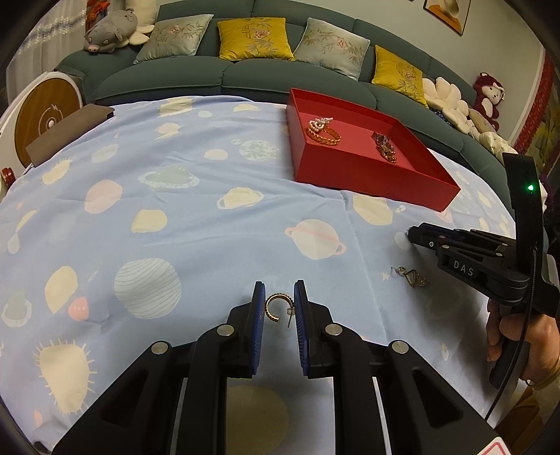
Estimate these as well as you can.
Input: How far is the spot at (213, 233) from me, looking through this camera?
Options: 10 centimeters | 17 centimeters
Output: 17 centimeters
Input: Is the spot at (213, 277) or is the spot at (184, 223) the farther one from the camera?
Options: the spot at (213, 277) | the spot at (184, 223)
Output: the spot at (184, 223)
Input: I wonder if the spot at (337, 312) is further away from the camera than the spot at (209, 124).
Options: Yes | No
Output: No
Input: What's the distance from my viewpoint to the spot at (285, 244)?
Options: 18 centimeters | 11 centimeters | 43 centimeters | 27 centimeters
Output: 18 centimeters
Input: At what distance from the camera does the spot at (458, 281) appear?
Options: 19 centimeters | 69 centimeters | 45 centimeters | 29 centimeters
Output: 19 centimeters
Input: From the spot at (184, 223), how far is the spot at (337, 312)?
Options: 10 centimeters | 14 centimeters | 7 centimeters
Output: 14 centimeters
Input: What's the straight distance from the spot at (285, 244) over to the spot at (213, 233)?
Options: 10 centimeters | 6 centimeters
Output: 6 centimeters
